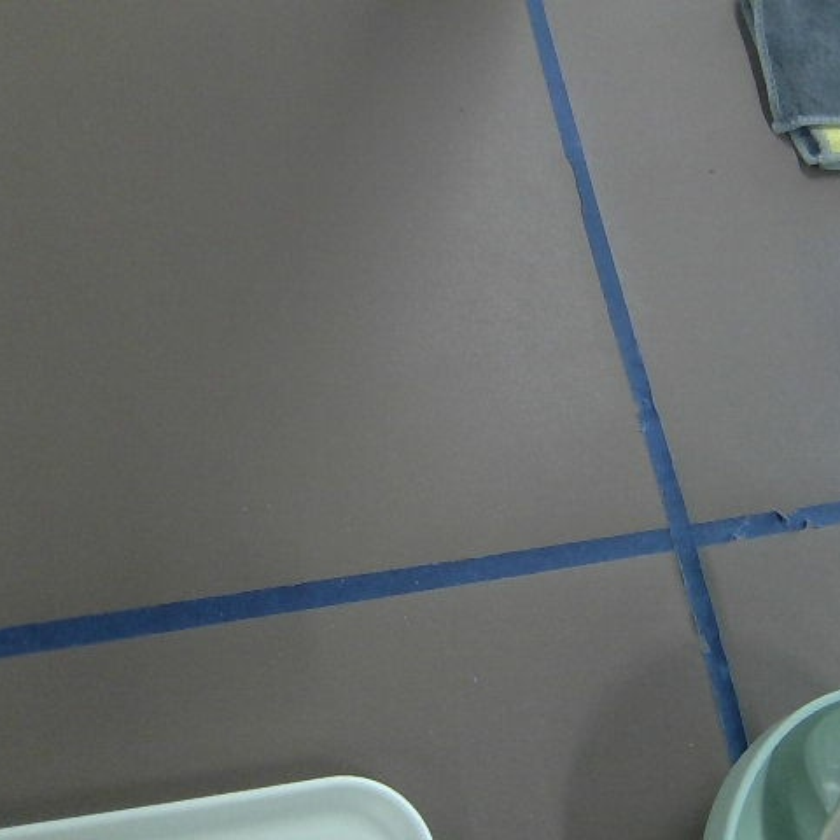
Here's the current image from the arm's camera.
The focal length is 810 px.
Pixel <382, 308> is 0 centimetres above the table.
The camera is 31 centimetres above the table.
